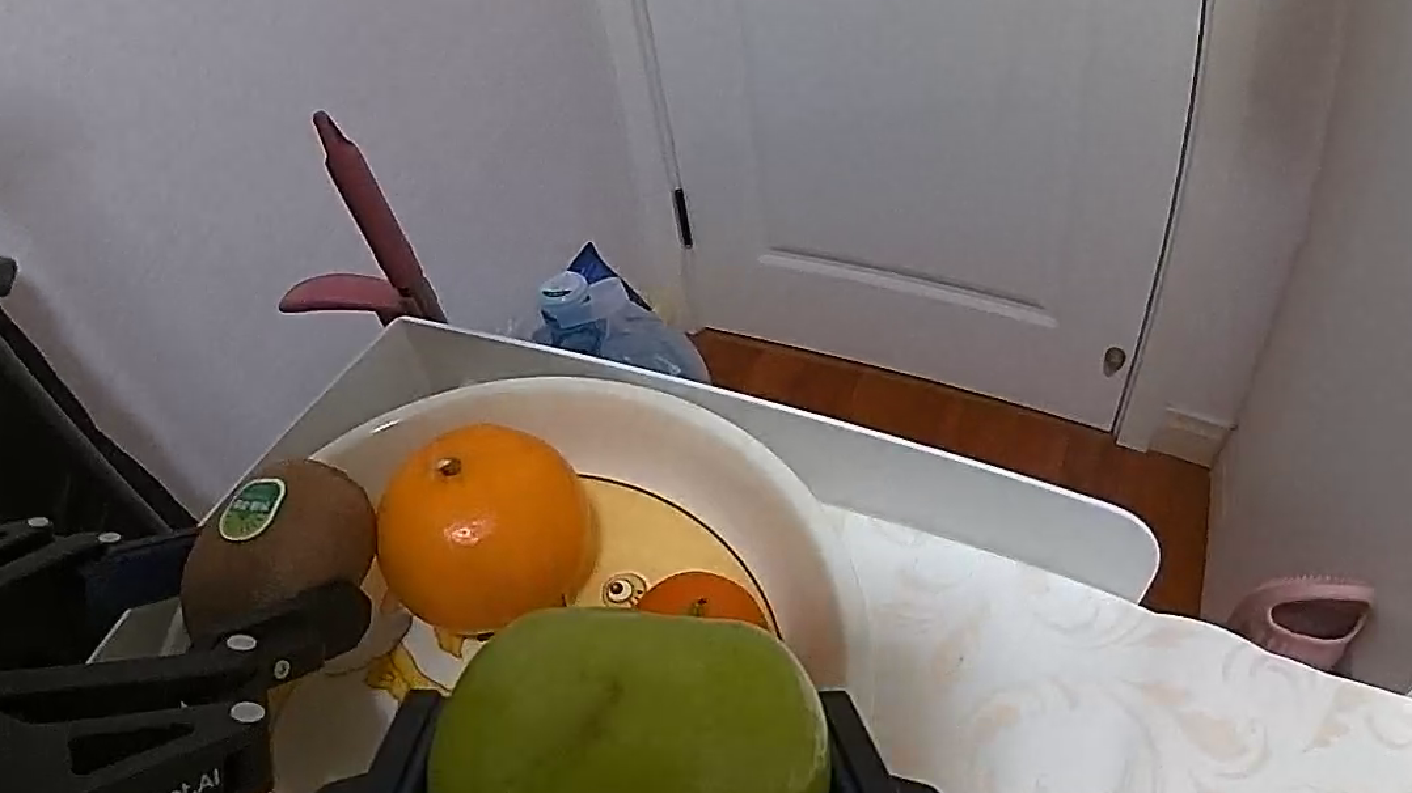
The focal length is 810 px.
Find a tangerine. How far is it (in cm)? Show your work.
Position in the image: (485, 517)
Edges: (380, 566), (582, 489)
Span in pixels = sqrt((582 - 380)^2 + (566 - 489)^2) = 216 px
True span: about 5.9 cm
Depth = focal length * true span / span in pixels = 810 * 5.9 / 216 = 22.1 cm
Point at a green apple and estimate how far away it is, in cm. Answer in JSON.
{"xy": [630, 776], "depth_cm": 8.2}
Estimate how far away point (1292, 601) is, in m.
0.434
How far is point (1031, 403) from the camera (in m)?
1.190
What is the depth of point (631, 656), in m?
0.090
